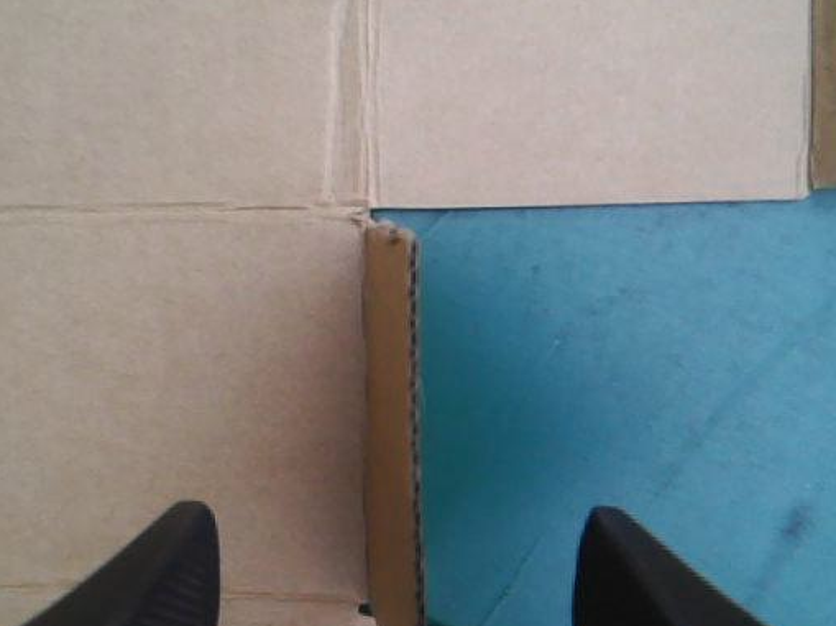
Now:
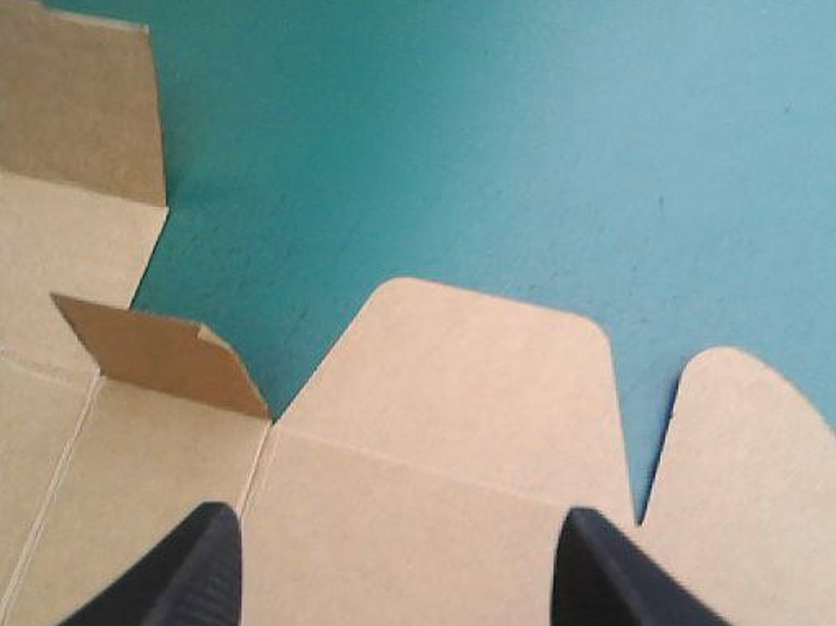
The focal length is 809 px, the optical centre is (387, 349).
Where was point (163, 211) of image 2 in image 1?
out of view
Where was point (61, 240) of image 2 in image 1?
out of view
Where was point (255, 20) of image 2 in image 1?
out of view
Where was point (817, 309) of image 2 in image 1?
out of view
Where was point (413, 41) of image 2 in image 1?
out of view
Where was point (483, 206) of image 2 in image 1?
out of view
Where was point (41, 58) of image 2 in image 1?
out of view
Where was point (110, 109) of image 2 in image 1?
out of view
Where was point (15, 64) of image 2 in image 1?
out of view
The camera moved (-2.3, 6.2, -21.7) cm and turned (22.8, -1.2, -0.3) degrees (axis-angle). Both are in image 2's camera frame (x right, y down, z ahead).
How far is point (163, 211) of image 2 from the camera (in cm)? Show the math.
In image 1: out of view, so can't triangulate
Estimated depth ≈ 45.6 cm
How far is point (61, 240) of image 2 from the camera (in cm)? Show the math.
In image 1: out of view, so can't triangulate
Estimated depth ≈ 45.4 cm
